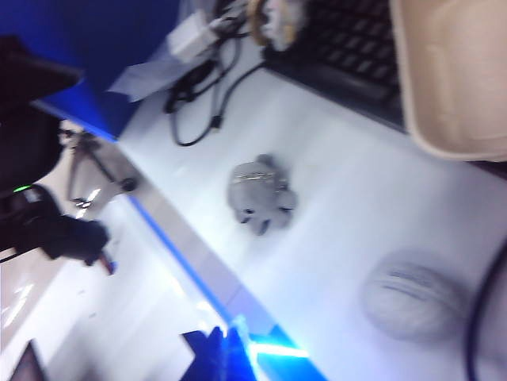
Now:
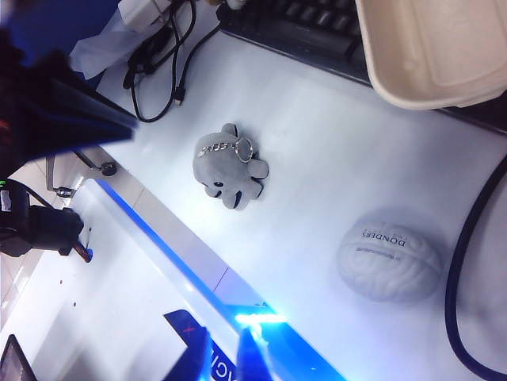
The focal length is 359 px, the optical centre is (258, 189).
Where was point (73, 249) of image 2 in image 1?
[98, 260]
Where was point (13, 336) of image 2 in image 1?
[32, 339]
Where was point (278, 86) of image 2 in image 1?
[312, 124]
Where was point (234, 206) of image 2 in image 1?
[262, 233]
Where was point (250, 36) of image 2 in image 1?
[290, 76]
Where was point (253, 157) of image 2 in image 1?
[284, 188]
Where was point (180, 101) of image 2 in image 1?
[217, 129]
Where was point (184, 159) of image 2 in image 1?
[215, 183]
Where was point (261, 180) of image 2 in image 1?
[289, 210]
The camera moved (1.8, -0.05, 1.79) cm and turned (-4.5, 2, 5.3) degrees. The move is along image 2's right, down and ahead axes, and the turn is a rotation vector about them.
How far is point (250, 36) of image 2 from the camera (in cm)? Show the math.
Match in image 1: (290, 76)
Lens distortion: small
With the camera's turn undone = (290, 76) rotated by (4.5, -2, -5.3) degrees = (266, 42)
Disparity in x = 266 - 250 = 16 px
Pixels from centre = 266 - 258 = 8 px
Depth = (focal length * move right - pixels from centre * move ahead) / disparity = (359 * 1.8 - 8 * 1.79) / 16 = (646.2 - 14.32) / 16 = 631.88 / 16 = 39.5 cm
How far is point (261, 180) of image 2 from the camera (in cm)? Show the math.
Match in image 1: (289, 210)
Lens distortion: small
With the camera's turn undone = (289, 210) rotated by (4.5, -2, -5.3) degrees = (277, 179)
Disparity in x = 277 - 261 = 16 px
Pixels from centre = 277 - 258 = 19 px
Depth = (focal length * move right - pixels from centre * move ahead) / disparity = (359 * 1.8 - 19 * 1.79) / 16 = (646.2 - 34.01) / 16 = 612.19 / 16 = 38.3 cm
